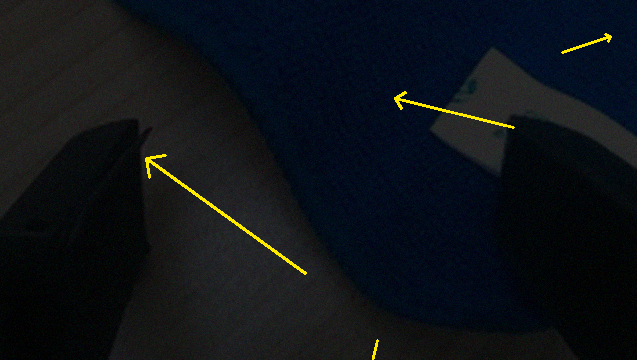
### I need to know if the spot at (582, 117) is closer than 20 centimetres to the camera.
Yes.

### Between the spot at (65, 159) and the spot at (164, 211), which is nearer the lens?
The spot at (65, 159).

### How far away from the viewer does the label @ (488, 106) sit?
10.2 centimetres.

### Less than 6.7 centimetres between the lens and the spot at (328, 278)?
No.

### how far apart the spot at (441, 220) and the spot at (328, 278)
2.3 centimetres.

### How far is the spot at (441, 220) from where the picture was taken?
9.7 centimetres.

